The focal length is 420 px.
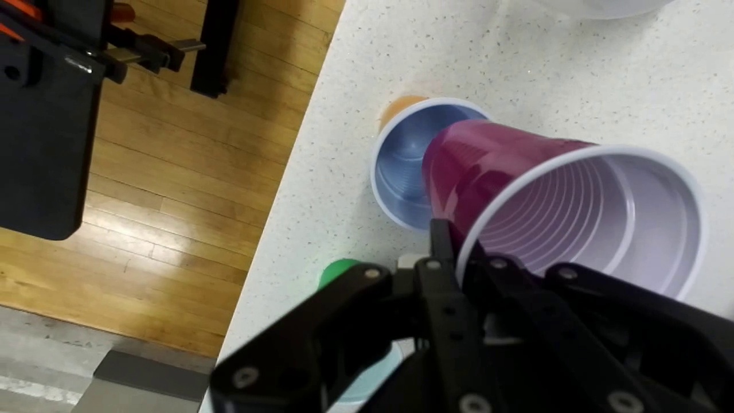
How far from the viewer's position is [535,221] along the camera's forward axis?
0.221 m

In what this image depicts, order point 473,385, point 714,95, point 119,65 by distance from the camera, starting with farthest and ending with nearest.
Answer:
point 714,95 > point 119,65 > point 473,385

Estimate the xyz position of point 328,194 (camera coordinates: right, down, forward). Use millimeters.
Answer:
(-40, -11, 405)

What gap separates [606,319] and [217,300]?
143.8cm

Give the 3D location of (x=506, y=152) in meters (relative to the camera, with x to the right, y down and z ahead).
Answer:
(0.051, -0.020, 0.159)

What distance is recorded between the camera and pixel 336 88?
36.7 centimetres

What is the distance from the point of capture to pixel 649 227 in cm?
17.2

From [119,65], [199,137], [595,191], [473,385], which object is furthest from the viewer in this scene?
[199,137]

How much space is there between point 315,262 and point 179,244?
3.360 ft

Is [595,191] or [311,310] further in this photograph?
[595,191]

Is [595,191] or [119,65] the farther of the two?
[119,65]

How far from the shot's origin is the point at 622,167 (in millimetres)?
176

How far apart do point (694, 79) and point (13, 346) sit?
73.17 inches

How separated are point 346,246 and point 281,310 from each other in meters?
0.104

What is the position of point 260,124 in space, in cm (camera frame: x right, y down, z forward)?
(-30.8, -23.1, 117.9)

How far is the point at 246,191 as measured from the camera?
1.255 meters

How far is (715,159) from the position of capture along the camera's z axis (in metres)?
0.419

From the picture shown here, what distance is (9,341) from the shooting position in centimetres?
137.1

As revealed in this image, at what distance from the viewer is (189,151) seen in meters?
1.195

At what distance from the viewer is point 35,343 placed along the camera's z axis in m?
1.382

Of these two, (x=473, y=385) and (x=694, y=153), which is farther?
(x=694, y=153)

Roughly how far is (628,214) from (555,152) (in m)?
0.069

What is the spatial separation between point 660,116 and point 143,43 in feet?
1.610
